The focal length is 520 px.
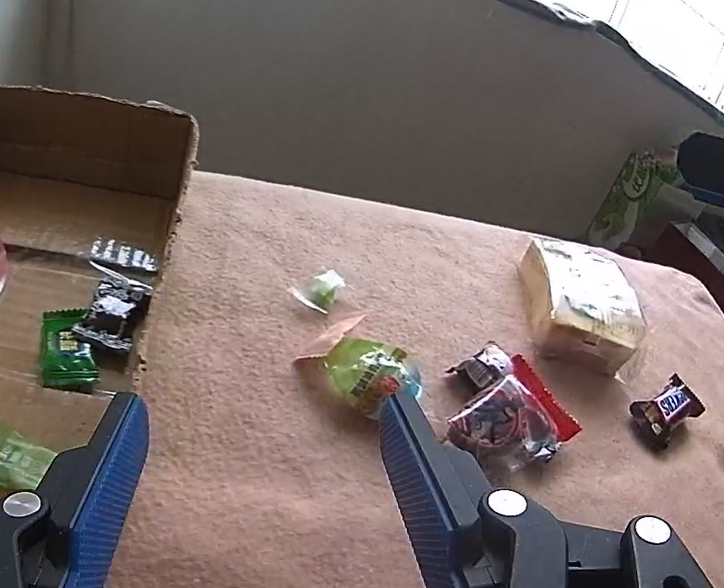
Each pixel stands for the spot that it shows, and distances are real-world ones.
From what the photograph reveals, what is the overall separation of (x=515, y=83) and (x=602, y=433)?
697mm

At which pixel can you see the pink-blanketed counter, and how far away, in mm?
(275, 552), 183 mm

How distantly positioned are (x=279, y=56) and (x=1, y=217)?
566 millimetres

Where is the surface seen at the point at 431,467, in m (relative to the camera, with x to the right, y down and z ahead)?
(0.013, 0.031, 0.088)

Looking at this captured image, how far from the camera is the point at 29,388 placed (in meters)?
0.18

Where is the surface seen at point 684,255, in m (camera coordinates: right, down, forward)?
(0.639, -0.065, 0.874)

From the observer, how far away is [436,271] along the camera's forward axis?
369 mm

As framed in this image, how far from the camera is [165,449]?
200 millimetres

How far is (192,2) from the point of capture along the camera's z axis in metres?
0.63

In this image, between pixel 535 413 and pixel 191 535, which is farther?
pixel 535 413

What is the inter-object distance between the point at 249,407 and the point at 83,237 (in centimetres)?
13.9

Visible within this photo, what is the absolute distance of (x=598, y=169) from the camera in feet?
3.29

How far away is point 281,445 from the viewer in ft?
0.73

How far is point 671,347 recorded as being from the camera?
0.42 meters

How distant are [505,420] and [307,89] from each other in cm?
65.7

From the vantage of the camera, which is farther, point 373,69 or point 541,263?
point 373,69

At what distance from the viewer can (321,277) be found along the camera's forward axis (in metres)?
0.30

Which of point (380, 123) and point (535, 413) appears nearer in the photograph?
point (535, 413)
